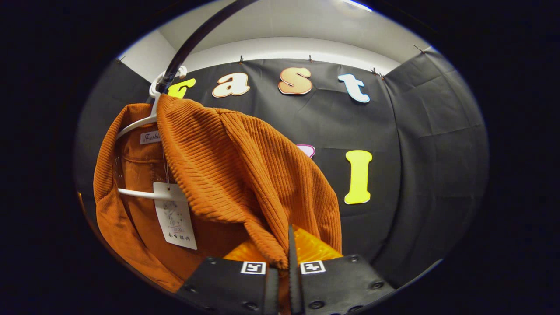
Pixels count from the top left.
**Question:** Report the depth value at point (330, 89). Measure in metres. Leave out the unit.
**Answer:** 0.682

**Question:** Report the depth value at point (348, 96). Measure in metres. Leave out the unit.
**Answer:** 0.680

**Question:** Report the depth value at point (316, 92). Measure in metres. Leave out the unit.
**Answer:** 0.674

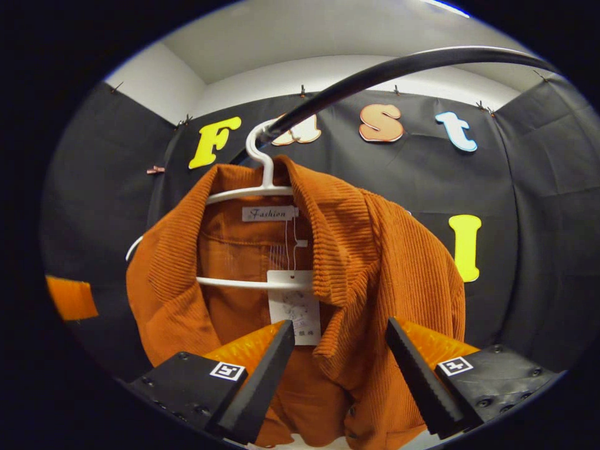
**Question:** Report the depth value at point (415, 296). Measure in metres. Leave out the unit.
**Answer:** 0.146

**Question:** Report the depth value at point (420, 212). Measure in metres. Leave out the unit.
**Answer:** 0.616

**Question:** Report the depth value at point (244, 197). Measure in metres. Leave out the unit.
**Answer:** 0.196

